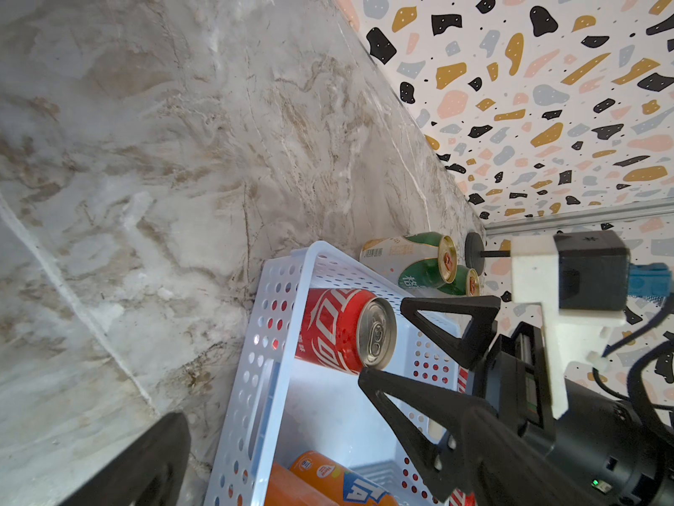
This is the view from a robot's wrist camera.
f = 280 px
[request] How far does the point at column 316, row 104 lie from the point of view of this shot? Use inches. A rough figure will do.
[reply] Around 14 in
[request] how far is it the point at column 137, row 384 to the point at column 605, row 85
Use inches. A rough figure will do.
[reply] Around 28 in
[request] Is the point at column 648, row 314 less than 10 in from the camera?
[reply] Nope
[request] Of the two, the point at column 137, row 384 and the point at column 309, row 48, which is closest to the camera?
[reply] The point at column 137, row 384
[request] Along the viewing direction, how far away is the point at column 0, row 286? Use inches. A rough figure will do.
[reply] Around 6 in
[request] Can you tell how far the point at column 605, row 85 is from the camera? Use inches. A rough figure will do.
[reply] Around 18 in
